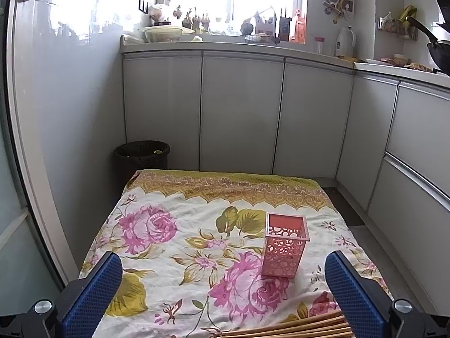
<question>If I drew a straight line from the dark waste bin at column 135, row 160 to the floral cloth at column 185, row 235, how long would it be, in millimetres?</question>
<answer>554 mm.</answer>
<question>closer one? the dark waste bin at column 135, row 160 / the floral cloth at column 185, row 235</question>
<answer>The floral cloth.</answer>
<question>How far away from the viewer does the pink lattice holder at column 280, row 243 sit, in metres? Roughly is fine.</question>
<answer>0.41 m.</answer>
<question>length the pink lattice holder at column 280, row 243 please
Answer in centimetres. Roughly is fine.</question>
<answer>12 cm.</answer>
